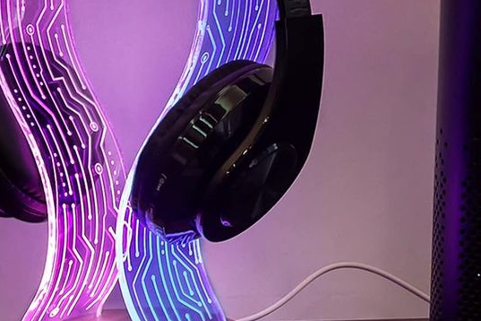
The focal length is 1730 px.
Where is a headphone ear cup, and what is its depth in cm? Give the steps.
Position in the image: (195, 144)
Edges: (147, 218), (251, 62)
Size in pixels = √((251 - 147)² + (218 - 62)²) = 187 px
True size ≈ 8.2 cm
Distance = focal length × true size / size in pixels = 1730 × 8.2 / 187 = 75.9 cm
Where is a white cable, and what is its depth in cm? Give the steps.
Position in the image: (325, 271)
Edges: (239, 317), (427, 294)
Size in pixels = √((427 - 239)² + (317 - 294)²) = 189 px
True size ≈ 10.0 cm
Distance = focal length × true size / size in pixels = 1730 × 10.0 / 189 = 91.5 cm
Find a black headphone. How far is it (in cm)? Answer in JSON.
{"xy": [204, 125], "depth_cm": 74.8}
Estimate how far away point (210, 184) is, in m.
0.748
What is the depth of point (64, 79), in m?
0.818
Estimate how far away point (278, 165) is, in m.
0.752
